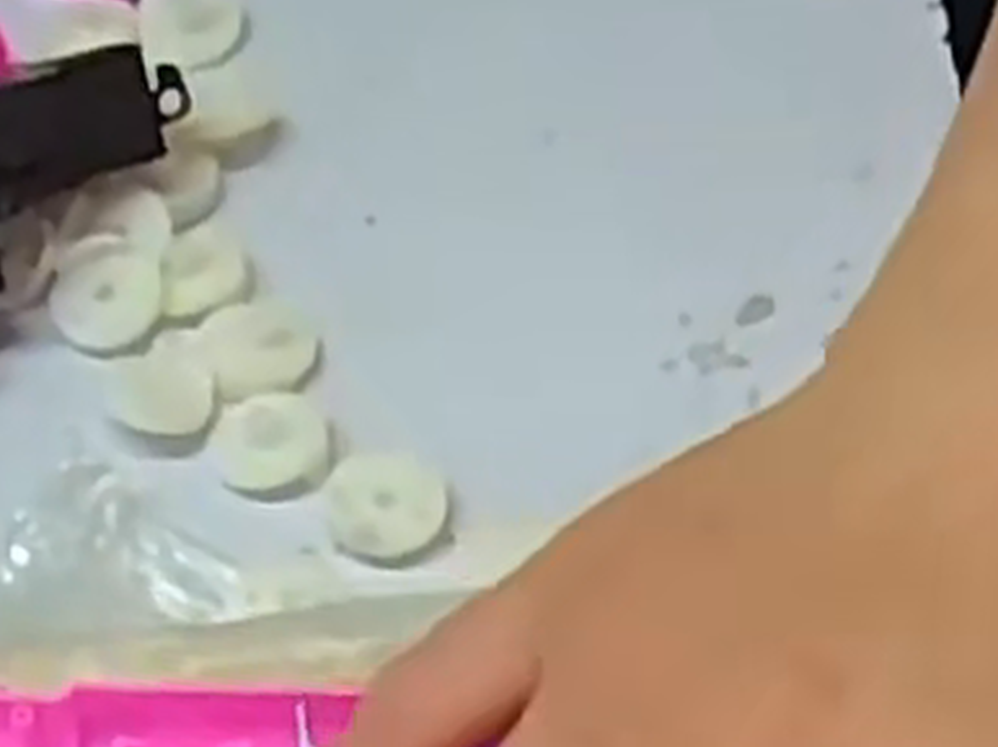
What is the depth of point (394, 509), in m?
0.356
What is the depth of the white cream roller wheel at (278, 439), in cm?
36.9
